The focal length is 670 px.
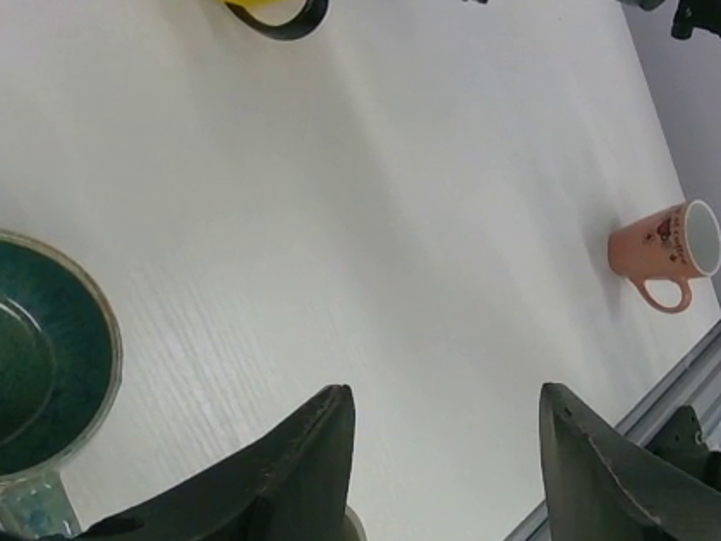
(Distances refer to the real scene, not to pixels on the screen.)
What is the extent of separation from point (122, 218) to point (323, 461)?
28.4cm

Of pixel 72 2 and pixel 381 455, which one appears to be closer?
pixel 72 2

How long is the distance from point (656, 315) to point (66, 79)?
0.561m

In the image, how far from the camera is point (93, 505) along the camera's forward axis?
0.332 meters

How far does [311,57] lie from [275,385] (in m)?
0.218

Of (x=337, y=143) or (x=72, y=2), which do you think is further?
(x=337, y=143)

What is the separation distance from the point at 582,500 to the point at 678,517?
0.025m

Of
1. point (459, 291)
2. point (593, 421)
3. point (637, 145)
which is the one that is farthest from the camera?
point (637, 145)

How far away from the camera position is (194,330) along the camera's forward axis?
0.378m

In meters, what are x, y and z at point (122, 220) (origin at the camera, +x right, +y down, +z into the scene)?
(-0.122, -0.025, 0.367)

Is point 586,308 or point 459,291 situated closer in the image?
point 459,291

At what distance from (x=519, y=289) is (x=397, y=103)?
17.6 cm

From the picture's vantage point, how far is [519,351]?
1.734ft

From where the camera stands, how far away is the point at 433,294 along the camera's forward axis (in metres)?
0.484

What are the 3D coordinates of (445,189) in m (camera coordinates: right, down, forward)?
(0.065, -0.061, 0.510)

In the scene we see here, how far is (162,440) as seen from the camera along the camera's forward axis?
0.356m

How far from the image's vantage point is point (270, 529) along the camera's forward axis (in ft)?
0.270

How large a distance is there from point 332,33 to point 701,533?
1.489 feet

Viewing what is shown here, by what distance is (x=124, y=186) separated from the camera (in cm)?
37.1

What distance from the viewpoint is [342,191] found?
454 millimetres

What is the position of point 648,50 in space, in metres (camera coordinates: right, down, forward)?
(0.336, -0.258, 0.765)

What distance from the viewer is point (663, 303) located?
0.667 meters

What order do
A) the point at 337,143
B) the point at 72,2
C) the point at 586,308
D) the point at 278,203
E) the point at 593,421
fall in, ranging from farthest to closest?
1. the point at 586,308
2. the point at 337,143
3. the point at 278,203
4. the point at 72,2
5. the point at 593,421
